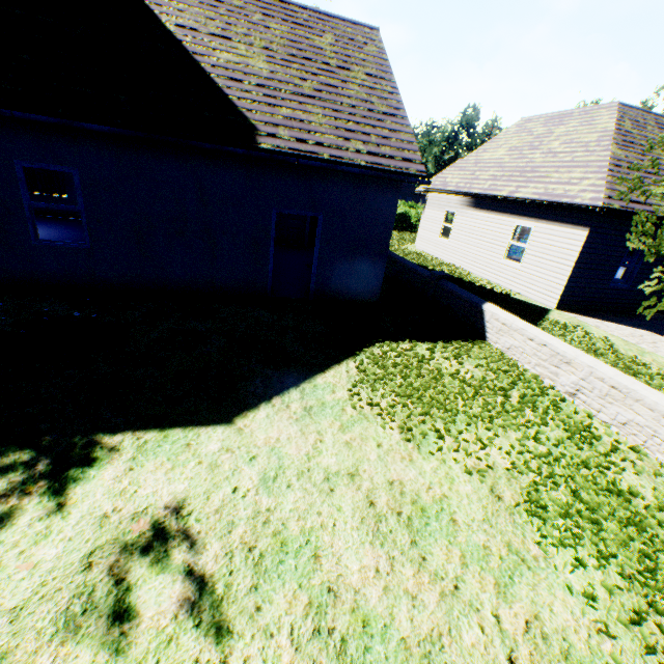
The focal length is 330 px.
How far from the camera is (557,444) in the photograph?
4.80 metres

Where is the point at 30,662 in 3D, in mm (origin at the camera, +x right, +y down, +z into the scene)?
(-1904, 2088, 2098)

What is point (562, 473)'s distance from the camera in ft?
14.0

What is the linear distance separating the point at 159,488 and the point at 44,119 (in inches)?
268

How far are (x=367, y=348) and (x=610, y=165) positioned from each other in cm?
1171

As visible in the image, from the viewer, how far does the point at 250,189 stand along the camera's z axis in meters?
7.61

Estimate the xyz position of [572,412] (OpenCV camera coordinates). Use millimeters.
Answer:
(4030, 1349, 5570)

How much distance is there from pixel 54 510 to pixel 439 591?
3.45 m

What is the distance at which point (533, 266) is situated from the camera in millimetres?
12562

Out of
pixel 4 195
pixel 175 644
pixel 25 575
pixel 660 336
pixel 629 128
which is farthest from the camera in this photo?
pixel 629 128

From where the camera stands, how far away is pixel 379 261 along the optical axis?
922cm

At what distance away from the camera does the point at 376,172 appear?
7.75 m

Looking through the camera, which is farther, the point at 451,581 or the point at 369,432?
the point at 369,432

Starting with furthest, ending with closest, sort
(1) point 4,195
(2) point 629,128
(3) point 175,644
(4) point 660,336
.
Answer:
(2) point 629,128, (4) point 660,336, (1) point 4,195, (3) point 175,644

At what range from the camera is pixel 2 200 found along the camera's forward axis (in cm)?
655

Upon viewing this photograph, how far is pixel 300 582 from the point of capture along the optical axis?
2723 mm

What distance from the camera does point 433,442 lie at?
14.7 ft

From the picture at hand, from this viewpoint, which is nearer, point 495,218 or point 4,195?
point 4,195

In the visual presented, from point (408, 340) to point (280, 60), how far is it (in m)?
8.03

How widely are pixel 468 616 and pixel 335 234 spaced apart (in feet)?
25.2

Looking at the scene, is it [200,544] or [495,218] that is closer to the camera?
[200,544]

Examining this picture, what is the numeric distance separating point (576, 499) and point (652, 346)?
8.67 meters

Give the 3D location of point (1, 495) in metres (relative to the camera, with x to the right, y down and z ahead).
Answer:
(-3.02, 1.50, 3.04)
